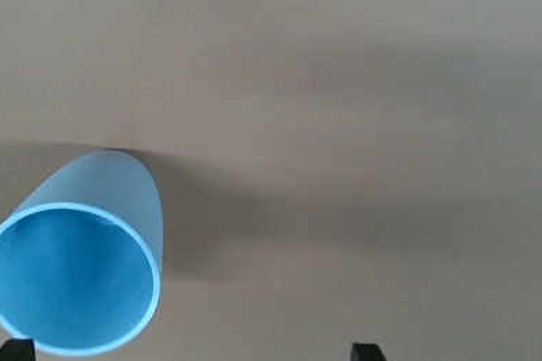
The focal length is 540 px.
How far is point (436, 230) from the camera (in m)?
0.35
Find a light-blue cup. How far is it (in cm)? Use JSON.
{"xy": [70, 268], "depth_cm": 30.1}
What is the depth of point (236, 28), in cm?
30.2
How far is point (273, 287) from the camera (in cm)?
36.0
